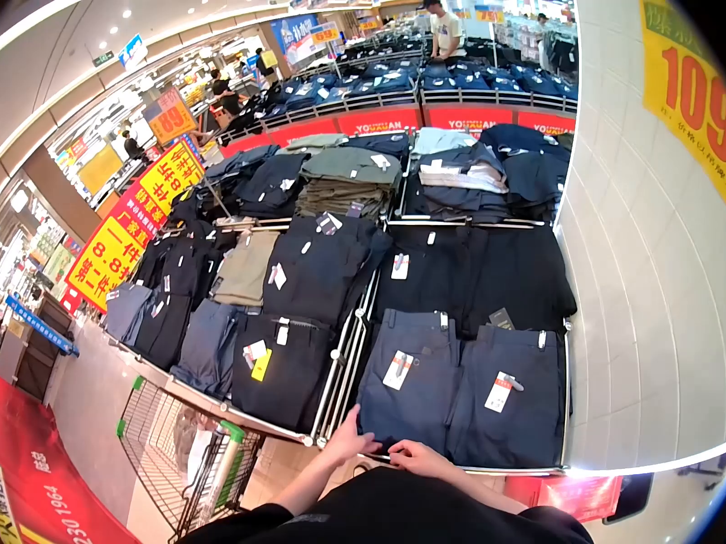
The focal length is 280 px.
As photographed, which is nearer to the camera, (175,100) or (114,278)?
(175,100)

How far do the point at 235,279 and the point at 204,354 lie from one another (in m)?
0.325

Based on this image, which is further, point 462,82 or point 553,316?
point 462,82

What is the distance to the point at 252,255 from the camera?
1048mm

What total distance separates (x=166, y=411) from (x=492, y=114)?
2.736 m

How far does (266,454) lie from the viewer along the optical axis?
123.6cm

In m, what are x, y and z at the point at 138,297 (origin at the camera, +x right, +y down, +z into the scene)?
(-1.153, 0.121, 1.091)

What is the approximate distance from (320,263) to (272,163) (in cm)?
69.1

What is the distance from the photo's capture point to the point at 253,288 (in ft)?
3.152

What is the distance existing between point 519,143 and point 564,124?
3.981ft

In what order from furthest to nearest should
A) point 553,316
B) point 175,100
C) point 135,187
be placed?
point 135,187 → point 175,100 → point 553,316

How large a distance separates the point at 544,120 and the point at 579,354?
1871 mm

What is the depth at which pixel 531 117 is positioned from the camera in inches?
60.45

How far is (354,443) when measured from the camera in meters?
0.429

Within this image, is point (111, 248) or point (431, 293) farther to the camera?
point (111, 248)

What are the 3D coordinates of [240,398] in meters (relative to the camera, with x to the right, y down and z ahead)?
(-0.367, 0.381, 0.723)

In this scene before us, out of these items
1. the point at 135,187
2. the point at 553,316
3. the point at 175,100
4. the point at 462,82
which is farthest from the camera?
the point at 462,82

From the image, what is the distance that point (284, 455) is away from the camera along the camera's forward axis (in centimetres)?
121.1

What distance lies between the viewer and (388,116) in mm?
1916

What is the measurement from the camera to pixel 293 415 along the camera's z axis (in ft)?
2.166

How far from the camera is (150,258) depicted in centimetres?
117.5

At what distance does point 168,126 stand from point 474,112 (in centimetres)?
189.8

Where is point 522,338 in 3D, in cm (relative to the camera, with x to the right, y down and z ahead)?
(39.9, 15.9, 59.8)
